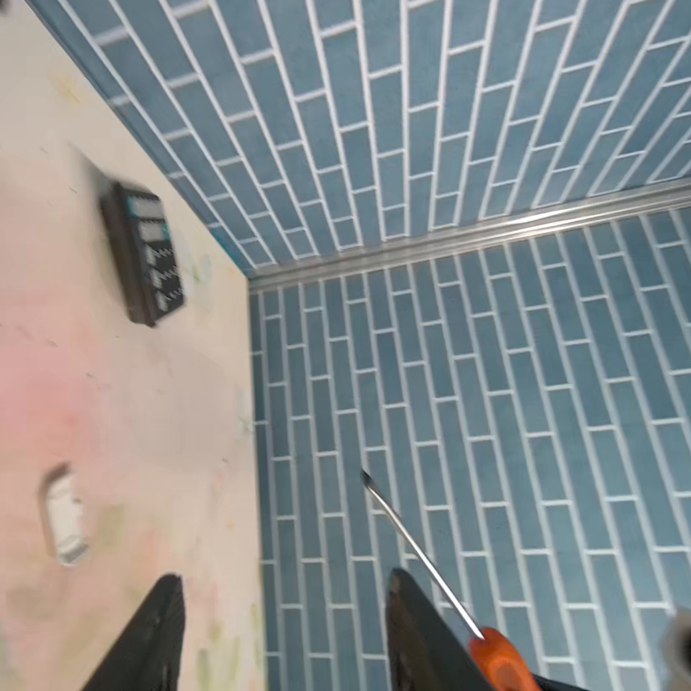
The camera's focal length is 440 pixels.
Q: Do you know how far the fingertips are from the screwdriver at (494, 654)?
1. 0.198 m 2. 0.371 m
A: 1.
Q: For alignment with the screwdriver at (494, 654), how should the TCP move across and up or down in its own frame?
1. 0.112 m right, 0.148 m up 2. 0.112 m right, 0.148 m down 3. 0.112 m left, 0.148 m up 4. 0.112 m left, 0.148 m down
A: 2.
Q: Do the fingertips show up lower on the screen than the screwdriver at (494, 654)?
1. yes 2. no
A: 2.
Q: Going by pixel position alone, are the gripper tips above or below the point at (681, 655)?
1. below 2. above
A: 2.
